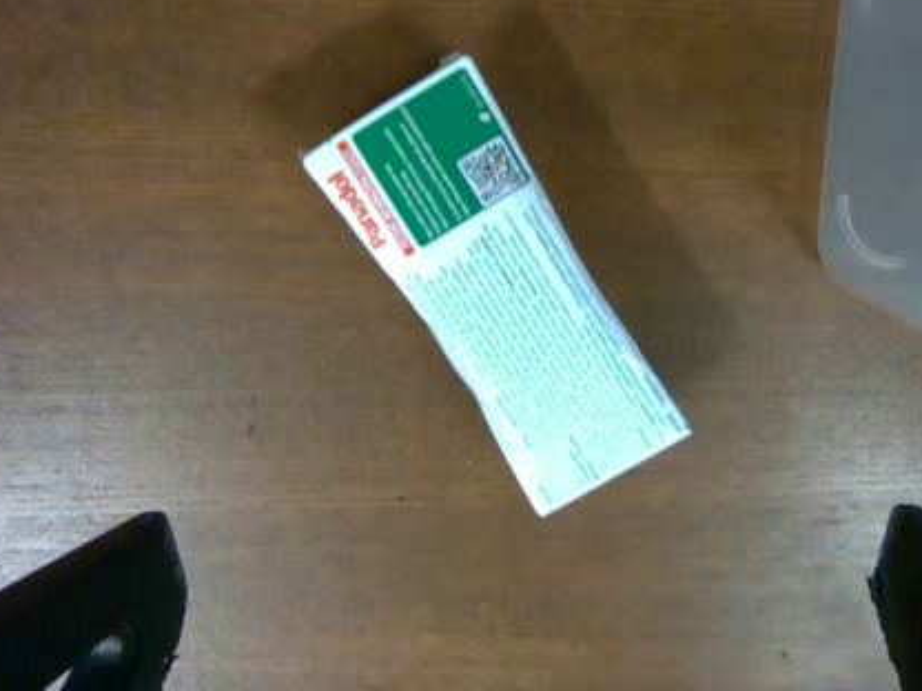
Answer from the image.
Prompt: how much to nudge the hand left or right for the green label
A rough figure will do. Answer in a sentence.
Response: The arm's lateral step to align the jaws with the green label is 25 millimeters left.

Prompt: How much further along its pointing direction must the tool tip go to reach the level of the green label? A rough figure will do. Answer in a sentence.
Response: Moving straight along its axis, the tool tip reaches the level of the green label after 111 millimeters.

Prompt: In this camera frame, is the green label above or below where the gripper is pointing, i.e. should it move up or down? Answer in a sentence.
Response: Aiming the end effector at the green label requires, in the camera image, a move up.

